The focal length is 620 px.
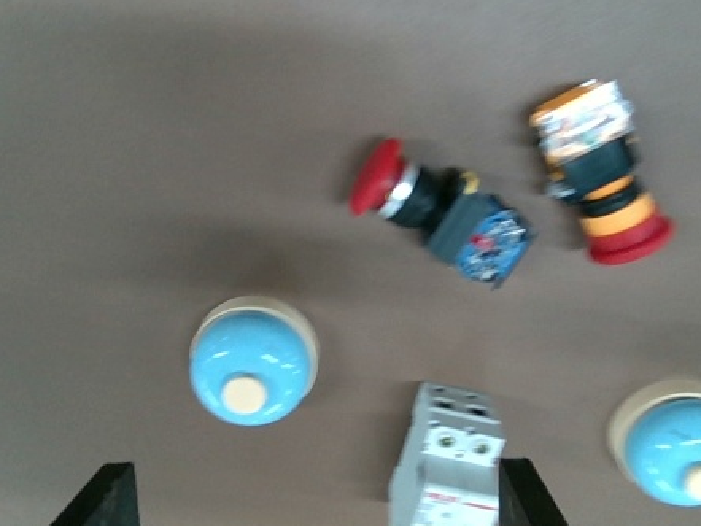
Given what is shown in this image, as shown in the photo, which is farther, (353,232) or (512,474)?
(353,232)

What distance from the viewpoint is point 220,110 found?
281 mm

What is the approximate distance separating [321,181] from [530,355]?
0.463 feet

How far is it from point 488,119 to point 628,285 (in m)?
0.111

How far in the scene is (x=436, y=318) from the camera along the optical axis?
0.315 metres

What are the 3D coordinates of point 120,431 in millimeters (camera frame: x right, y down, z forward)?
(-129, 94, 346)

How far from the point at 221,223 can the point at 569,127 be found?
16.6 cm

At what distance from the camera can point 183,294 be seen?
315mm

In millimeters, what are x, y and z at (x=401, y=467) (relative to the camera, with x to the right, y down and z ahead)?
(27, 110, 331)

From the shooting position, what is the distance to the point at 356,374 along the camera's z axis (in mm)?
328

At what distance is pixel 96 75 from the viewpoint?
0.278m

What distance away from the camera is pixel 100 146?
0.949 ft

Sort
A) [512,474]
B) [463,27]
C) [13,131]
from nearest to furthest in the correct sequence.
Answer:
[512,474] < [463,27] < [13,131]

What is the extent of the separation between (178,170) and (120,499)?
18.2 centimetres

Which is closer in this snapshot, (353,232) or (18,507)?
(353,232)

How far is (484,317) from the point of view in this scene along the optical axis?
1.031ft

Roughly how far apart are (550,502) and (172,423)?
261 millimetres

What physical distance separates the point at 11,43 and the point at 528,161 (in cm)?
24.1

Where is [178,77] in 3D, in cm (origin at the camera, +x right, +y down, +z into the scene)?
(-7.8, -8.4, 27.7)

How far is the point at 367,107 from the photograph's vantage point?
278 millimetres

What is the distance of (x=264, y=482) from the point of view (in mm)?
355

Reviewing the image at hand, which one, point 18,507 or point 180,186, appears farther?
point 18,507

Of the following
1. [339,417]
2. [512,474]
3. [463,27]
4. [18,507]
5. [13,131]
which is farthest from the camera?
[18,507]
